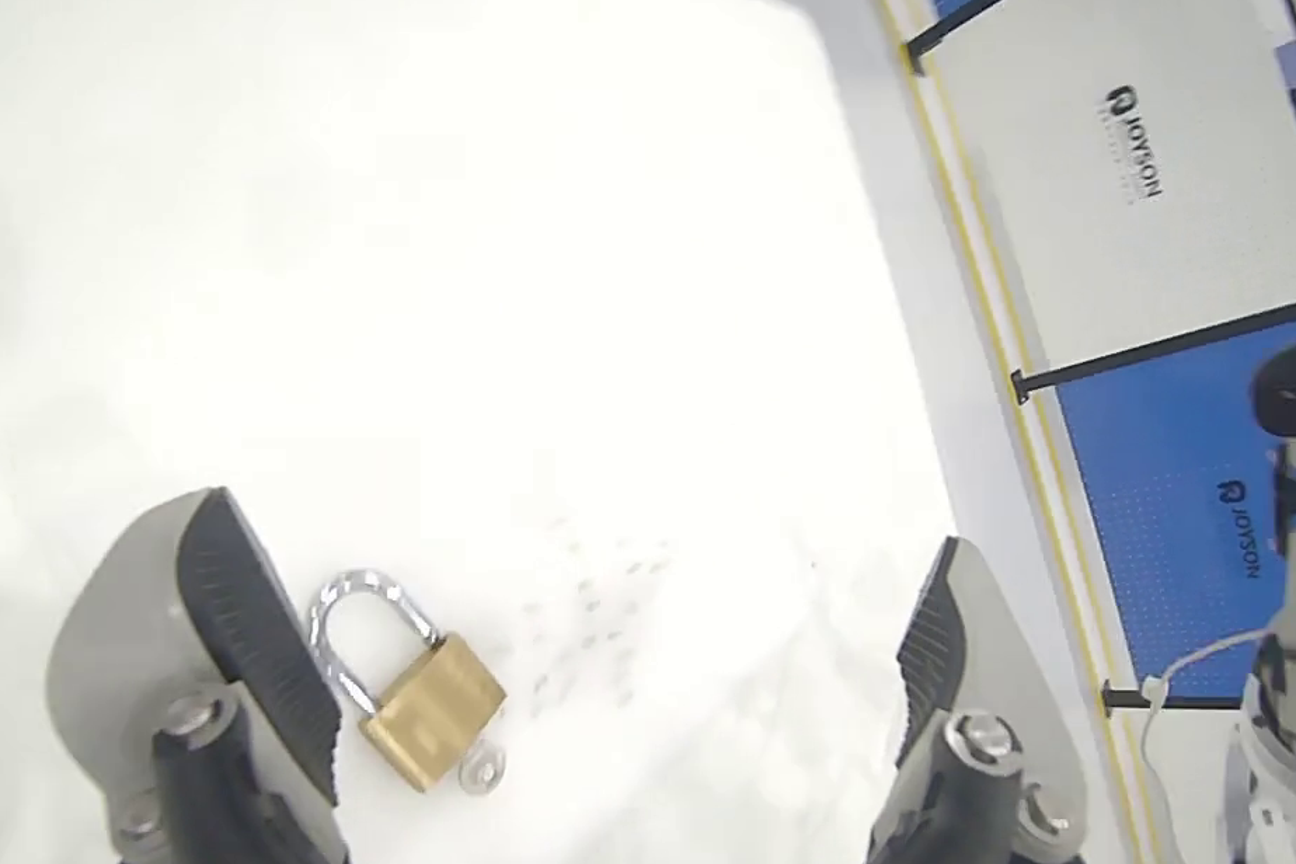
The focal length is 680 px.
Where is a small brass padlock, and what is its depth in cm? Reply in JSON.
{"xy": [424, 724], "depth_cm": 23.4}
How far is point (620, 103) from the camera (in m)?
0.356
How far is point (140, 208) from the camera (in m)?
0.198
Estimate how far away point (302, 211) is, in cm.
23.2
